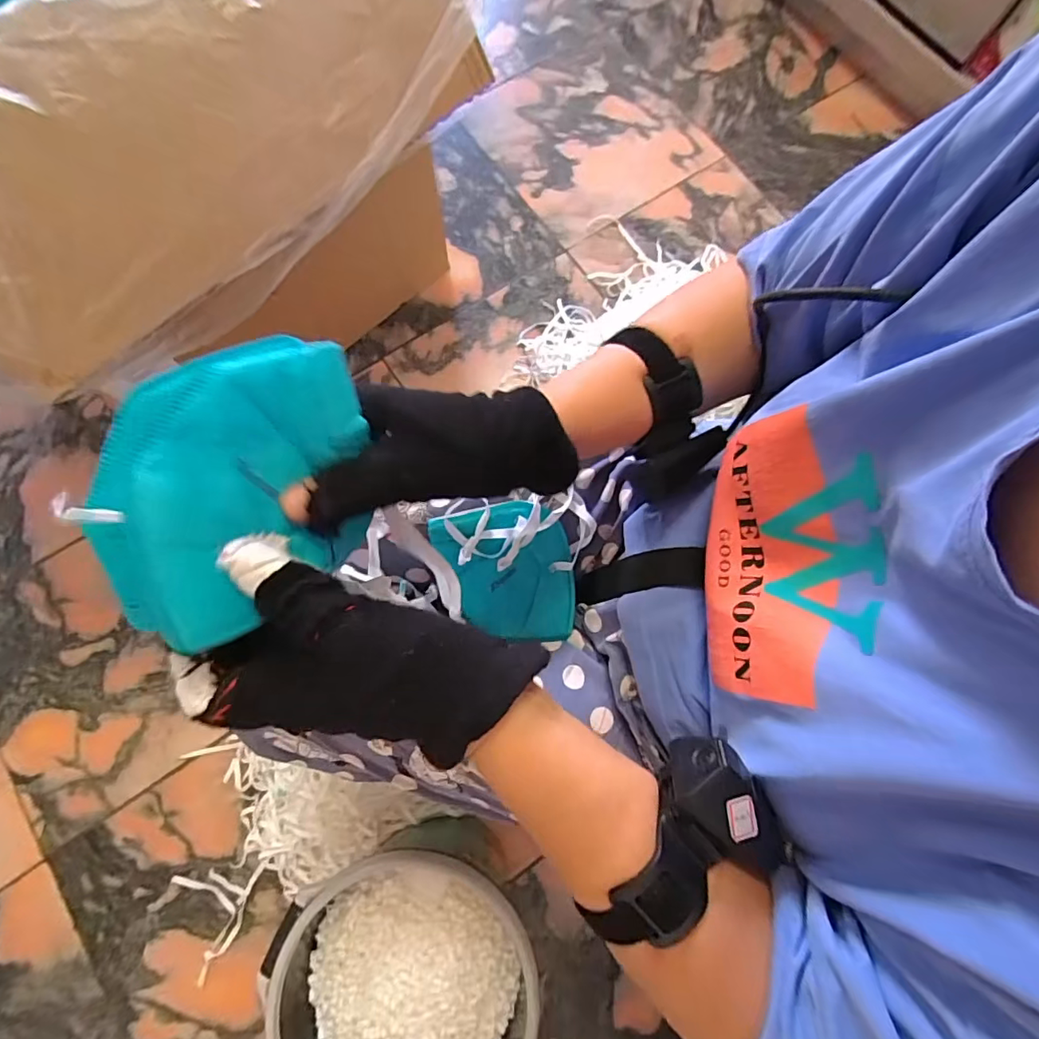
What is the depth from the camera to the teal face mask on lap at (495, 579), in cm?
40.9
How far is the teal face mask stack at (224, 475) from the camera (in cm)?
23.1
